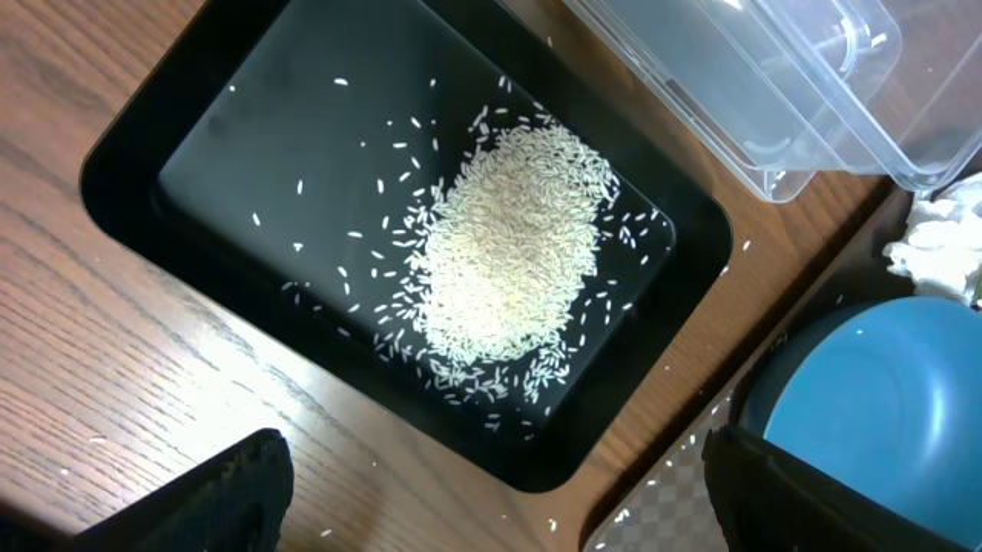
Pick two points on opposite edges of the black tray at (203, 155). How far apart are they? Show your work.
True size ≈ 27.4 cm
Edges: (178, 40), (667, 346)
Size in the image = √((667 - 178)² + (346 - 40)²) = 577 px
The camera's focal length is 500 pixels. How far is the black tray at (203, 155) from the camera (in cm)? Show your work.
Distance = focal length · true size / size in the image = 500 · 27.4 / 577 = 23.7 cm
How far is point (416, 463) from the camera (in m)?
0.293
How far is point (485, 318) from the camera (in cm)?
28.5
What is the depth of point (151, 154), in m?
0.230
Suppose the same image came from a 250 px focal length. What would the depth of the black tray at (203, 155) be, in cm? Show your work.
Distance = focal length · true size / size in the image = 250 · 27.4 / 577 = 11.9 cm
